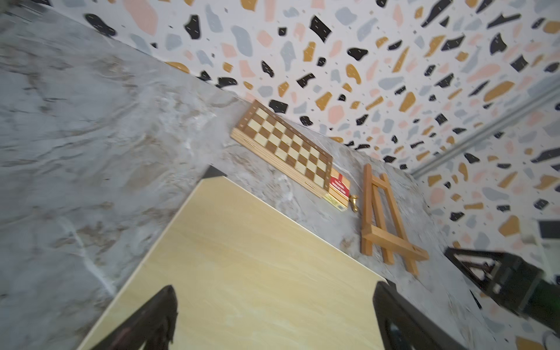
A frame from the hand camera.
how far do I still have to push forward to be even with the large pale board seen at (269, 289)
A: 11.5 inches
B: 7.8 inches
C: 5.2 inches
C
Looking at the image, is the easel seen at (376, 235) situated on the gripper's left or right?
A: left
B: right
B
What is the separation between the fingertips and the chessboard seen at (263, 131)?
A: 7.0 inches
B: 14.2 inches
C: 29.0 inches
D: 3.4 inches
B
What left-right shift would put the TCP in line with the large pale board seen at (269, 289)?
Left: 0.4 inches.
Please estimate how far the easel seen at (376, 235) lies ahead of the gripper tips along its pointing axis.
A: 20.6 inches
B: 10.3 inches
B
